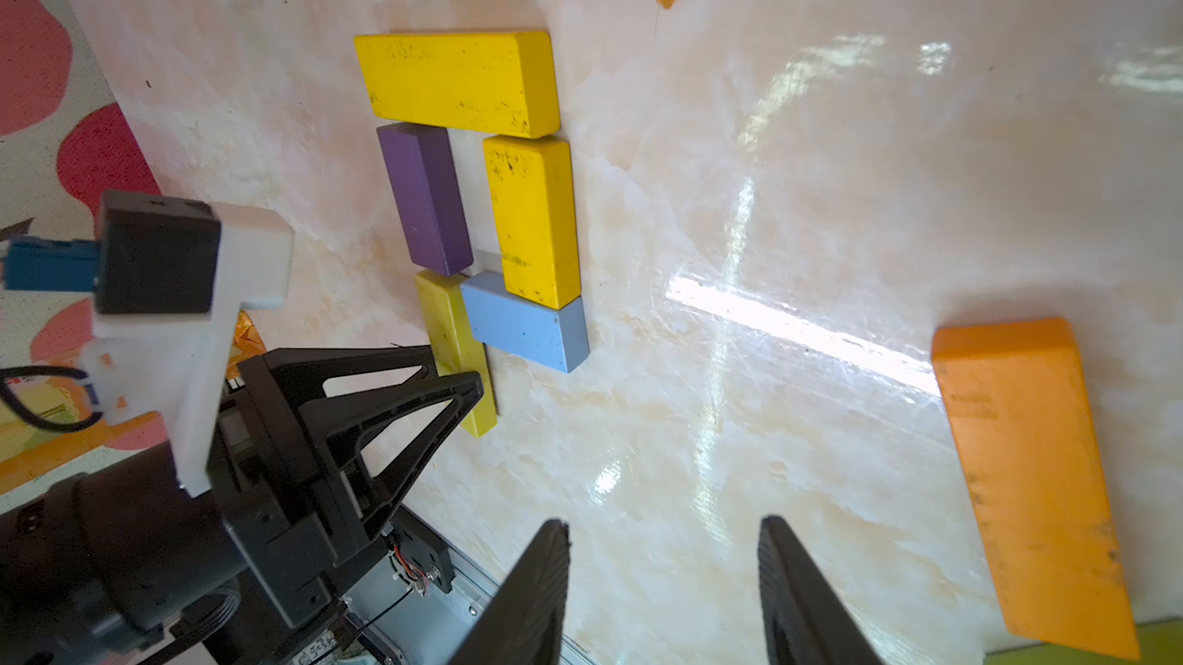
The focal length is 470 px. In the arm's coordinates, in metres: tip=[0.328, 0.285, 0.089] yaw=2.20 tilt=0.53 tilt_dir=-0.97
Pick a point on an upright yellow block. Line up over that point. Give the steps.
Upright yellow block: pixel (536, 221)
Where the gripper would land: (776, 353)
Error right in the picture ≈ -0.088 m
Error up in the picture ≈ 0.032 m
Picture right, in the arm's axes = (cos(yaw), sin(yaw)) = (cos(2.20), sin(2.20)) = (-0.589, 0.808)
Picture up, in the arm's axes = (-sin(yaw), cos(yaw)) = (-0.808, -0.589)
Move = error right · picture right + error up · picture up = -0.088 · (-0.589, 0.808) + 0.032 · (-0.808, -0.589) = (0.026, -0.090) m
Goal = tip + move = (0.328, 0.285) + (0.026, -0.090) = (0.354, 0.195) m
Distance to move = √(0.026² + (-0.090)²) = 0.094 m
Lined up already (within 0.02 m)? 0.094 ≥ 0.02, so no
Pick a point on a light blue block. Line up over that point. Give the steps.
Light blue block: pixel (528, 325)
Where the gripper would land: (776, 353)
Error right in the picture ≈ -0.100 m
Error up in the picture ≈ -0.013 m, after correcting for the viewing angle (in raw pixels, the point is above the landing spot)
Picture right, in the arm's axes = (cos(yaw), sin(yaw)) = (cos(2.20), sin(2.20)) = (-0.589, 0.808)
Picture up, in the arm's axes = (-sin(yaw), cos(yaw)) = (-0.808, -0.589)
Move = error right · picture right + error up · picture up = -0.100 · (-0.589, 0.808) + (-0.013) · (-0.808, -0.589) = (0.069, -0.073) m
Goal = tip + move = (0.328, 0.285) + (0.069, -0.073) = (0.397, 0.212) m
Distance to move = √(0.069² + (-0.073)²) = 0.100 m
Lined up already (within 0.02 m)? 0.100 ≥ 0.02, so no
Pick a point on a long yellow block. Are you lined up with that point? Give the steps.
Long yellow block: pixel (459, 82)
Where the gripper would land: (776, 353)
Error right in the picture ≈ -0.116 m
Error up in the picture ≈ 0.076 m
Picture right, in the arm's axes = (cos(yaw), sin(yaw)) = (cos(2.20), sin(2.20)) = (-0.589, 0.808)
Picture up, in the arm's axes = (-sin(yaw), cos(yaw)) = (-0.808, -0.589)
Move = error right · picture right + error up · picture up = -0.116 · (-0.589, 0.808) + 0.076 · (-0.808, -0.589) = (0.007, -0.138) m
Goal = tip + move = (0.328, 0.285) + (0.007, -0.138) = (0.335, 0.147) m
Distance to move = √(0.007² + (-0.138)²) = 0.138 m
Lined up (within 0.02 m)? 0.138 ≥ 0.02, so no
